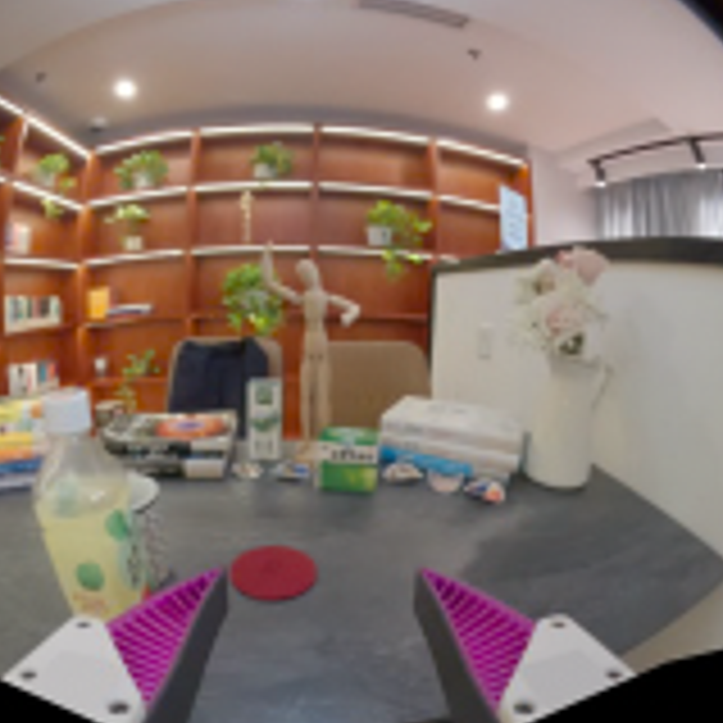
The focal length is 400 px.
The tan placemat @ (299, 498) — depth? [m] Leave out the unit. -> not visible
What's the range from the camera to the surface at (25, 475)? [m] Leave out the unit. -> 0.42
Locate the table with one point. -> (352, 570)
